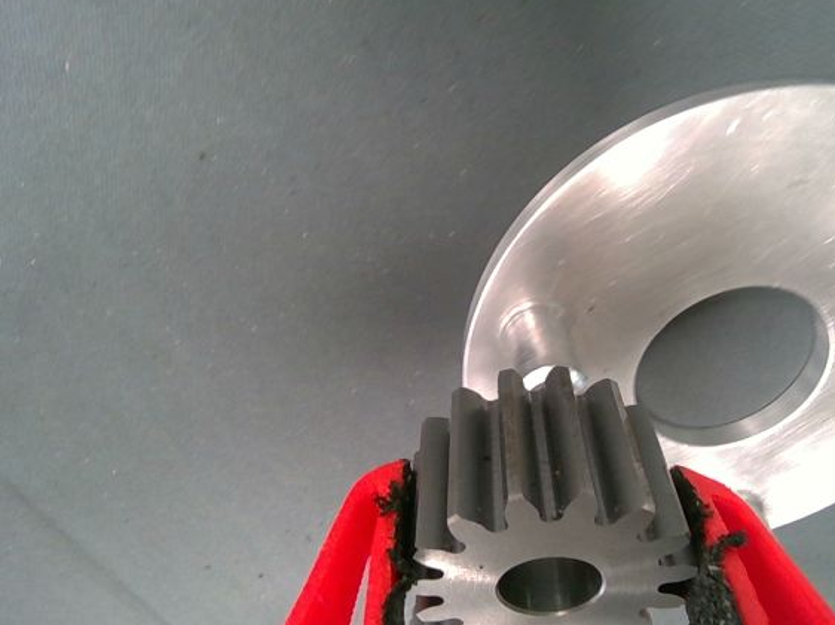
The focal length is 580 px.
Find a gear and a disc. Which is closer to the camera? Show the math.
Gear: pixel (553, 533), depth: about 7.6 cm
Disc: pixel (804, 190), depth: about 12.3 cm
Depths: 7.6 < 12.3
Closer to the camera: gear
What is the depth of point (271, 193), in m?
0.121
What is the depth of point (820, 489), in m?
0.177
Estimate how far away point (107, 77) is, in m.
0.107
